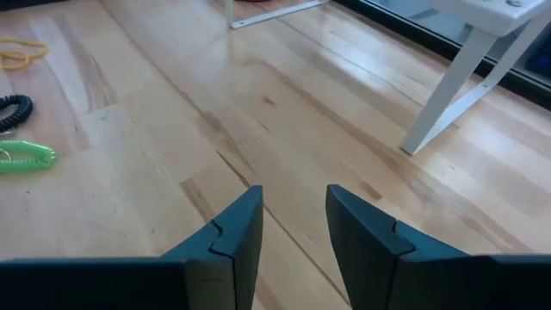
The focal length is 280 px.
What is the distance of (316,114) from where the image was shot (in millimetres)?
305

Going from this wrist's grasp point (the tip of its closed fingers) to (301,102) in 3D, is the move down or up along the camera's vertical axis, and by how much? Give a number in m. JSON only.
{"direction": "up", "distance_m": 0.077}

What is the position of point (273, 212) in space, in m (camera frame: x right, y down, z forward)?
(-0.001, 0.046, 0.225)

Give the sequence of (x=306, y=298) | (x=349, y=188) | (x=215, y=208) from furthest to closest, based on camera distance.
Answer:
(x=349, y=188)
(x=215, y=208)
(x=306, y=298)

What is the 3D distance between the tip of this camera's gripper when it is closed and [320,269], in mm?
112

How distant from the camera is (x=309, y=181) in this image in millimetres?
247

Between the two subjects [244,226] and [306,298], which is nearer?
[244,226]

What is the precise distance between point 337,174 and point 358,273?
18.1 centimetres

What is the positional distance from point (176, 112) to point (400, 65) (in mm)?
300

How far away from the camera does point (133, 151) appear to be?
25.1cm

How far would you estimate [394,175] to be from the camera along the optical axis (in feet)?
0.851

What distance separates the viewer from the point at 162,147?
10.12 inches

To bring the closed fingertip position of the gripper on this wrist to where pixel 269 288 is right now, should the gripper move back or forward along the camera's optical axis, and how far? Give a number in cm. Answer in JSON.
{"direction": "forward", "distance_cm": 7.9}

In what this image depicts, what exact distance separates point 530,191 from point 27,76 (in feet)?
1.735

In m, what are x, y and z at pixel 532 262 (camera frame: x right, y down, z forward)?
(0.033, 0.014, 0.035)

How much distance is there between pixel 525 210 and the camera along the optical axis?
0.247 m

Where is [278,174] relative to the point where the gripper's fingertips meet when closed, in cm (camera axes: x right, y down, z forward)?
(-0.7, -0.1, 13.9)

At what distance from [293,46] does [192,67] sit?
0.142m

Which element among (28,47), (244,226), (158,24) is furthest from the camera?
(158,24)

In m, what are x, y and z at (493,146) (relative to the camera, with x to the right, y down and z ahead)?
(0.233, -0.008, 0.296)

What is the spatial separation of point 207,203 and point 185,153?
57mm

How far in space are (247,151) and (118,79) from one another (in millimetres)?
180

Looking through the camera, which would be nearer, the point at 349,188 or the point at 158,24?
the point at 349,188

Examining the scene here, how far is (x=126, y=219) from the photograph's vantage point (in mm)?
210

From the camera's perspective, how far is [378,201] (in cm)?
24.0

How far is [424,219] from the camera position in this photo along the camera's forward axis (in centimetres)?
23.2

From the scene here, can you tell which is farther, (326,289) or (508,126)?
(508,126)
